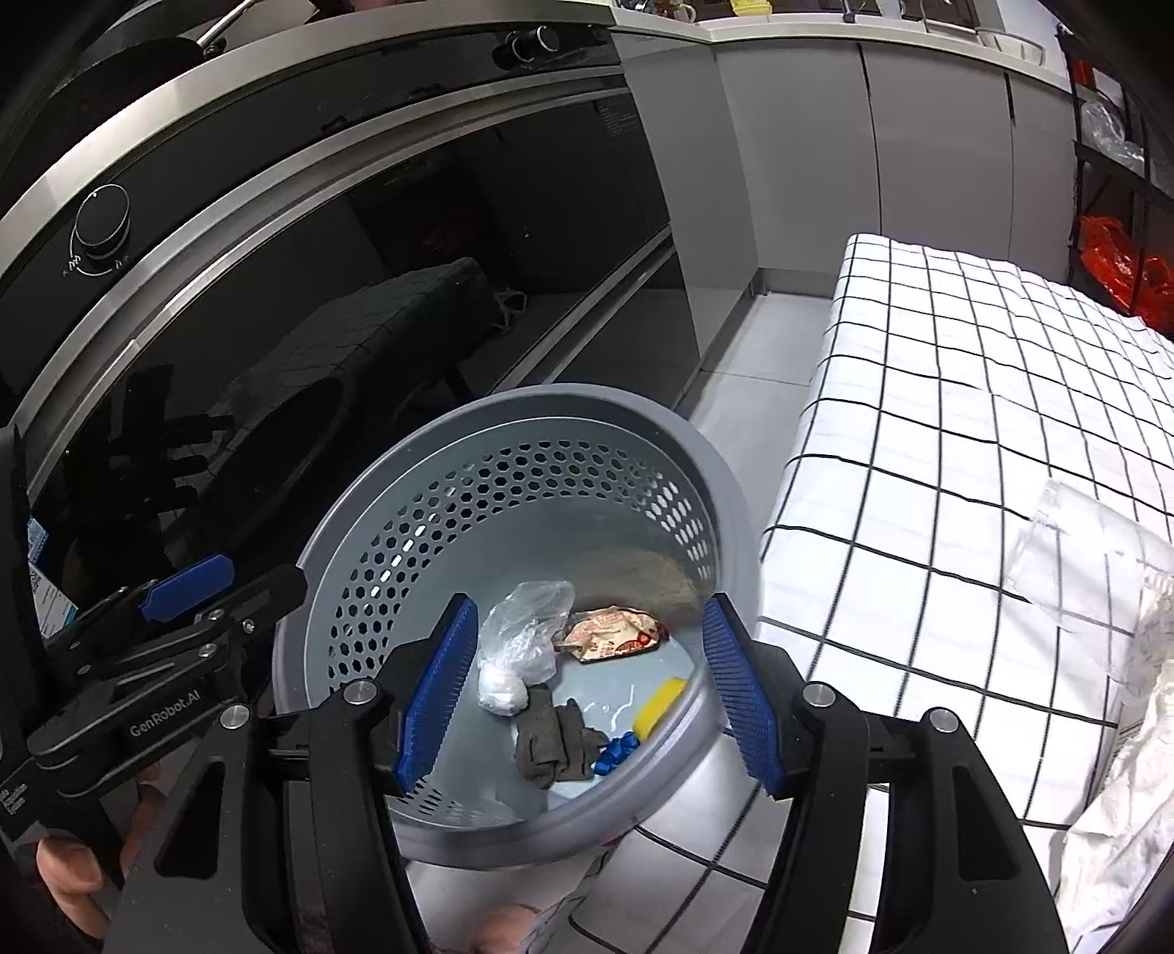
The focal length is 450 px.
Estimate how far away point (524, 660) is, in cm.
38.7
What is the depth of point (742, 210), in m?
0.90
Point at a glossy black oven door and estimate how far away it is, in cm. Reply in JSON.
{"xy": [308, 293], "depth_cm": 25.8}
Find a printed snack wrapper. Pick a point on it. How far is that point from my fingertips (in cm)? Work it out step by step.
Where the fingertips would meet: pixel (593, 626), depth ≈ 12.9 cm
Printed snack wrapper: pixel (613, 632), depth ≈ 41.9 cm
Forward = object depth - fingertip depth = 41.9 - 12.9 = 29.0 cm
Right of the fingertips ≈ 2.2 cm
Down from the fingertips ≈ 8.8 cm
Total distance = √(forward² + right² + down²) = √(29.0² + 2.2² + 8.8²) = 30.4 cm
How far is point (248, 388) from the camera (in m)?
0.24
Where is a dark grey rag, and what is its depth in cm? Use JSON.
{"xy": [555, 742], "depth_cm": 34.9}
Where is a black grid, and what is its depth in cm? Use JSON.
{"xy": [954, 411], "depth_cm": 19.7}
